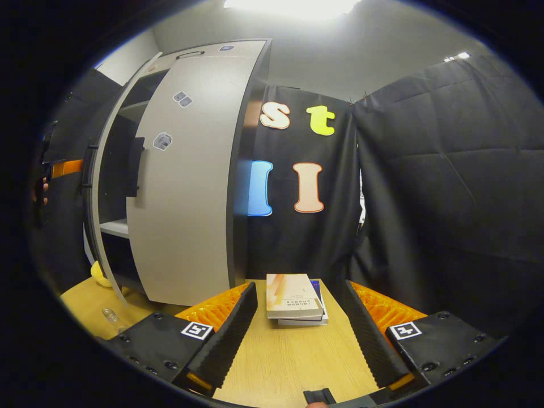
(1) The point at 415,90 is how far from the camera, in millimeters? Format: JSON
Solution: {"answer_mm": 497}
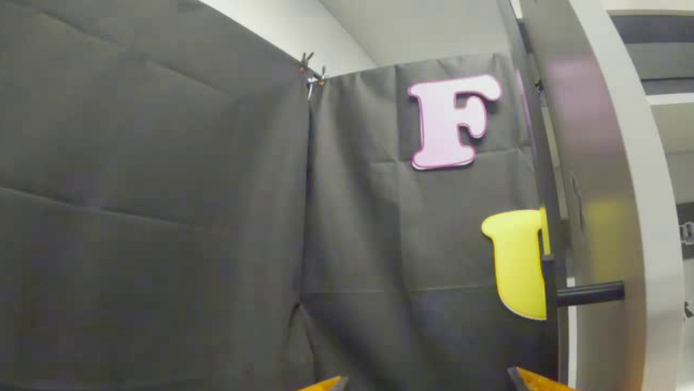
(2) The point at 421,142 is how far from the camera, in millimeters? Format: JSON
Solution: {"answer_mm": 949}
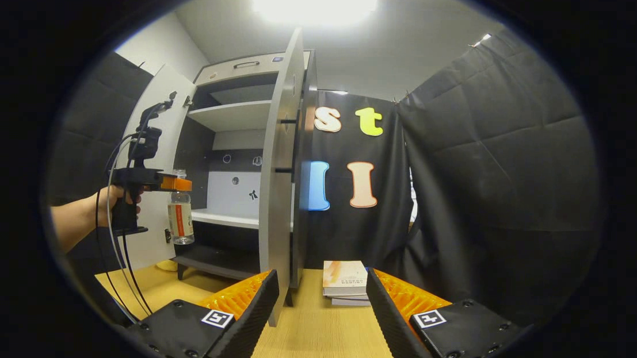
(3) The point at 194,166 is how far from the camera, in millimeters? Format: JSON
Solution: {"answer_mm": 656}
